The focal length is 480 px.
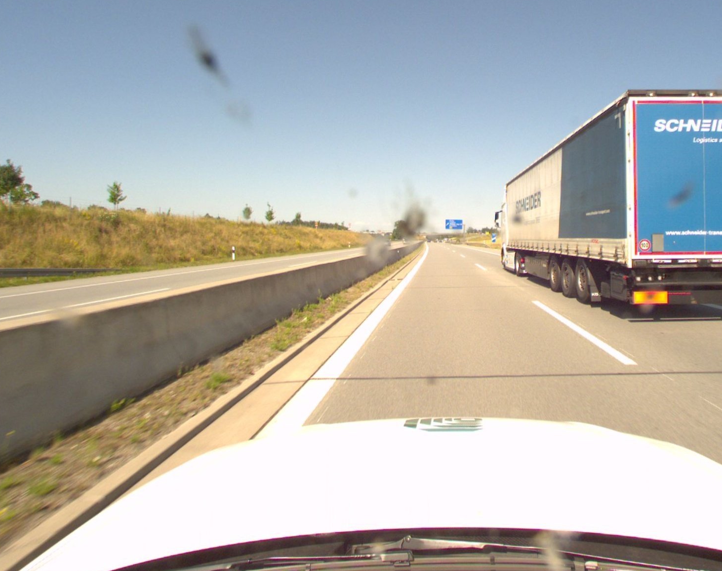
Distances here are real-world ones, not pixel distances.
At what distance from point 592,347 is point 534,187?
9657 mm

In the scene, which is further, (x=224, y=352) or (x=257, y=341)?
(x=257, y=341)

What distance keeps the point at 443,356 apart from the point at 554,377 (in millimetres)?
1624

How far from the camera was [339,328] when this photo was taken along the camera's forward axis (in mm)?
8902

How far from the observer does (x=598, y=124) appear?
8627mm

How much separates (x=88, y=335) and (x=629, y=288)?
7662 millimetres

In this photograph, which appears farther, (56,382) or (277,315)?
(277,315)

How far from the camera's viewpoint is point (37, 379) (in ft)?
13.8

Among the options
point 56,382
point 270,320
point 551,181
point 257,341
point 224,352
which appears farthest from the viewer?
point 551,181

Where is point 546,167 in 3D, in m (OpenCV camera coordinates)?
(5.45, -3.36, 13.01)

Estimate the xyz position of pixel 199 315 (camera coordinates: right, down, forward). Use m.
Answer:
(-1.97, 0.34, 6.58)

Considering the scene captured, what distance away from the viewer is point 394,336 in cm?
768

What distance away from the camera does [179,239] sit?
41.0 m

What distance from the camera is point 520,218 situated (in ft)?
56.8

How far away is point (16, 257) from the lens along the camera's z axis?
24.7 meters

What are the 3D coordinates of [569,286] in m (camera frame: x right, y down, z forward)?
(5.30, 0.05, 11.49)

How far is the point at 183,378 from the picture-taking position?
5.60m

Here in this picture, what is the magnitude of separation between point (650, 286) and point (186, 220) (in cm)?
4506

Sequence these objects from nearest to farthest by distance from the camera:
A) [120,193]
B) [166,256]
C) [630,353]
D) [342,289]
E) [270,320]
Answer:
[630,353]
[270,320]
[342,289]
[166,256]
[120,193]

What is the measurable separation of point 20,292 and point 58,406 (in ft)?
45.9

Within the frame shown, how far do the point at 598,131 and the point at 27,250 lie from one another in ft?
85.9

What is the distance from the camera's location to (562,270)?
478 inches
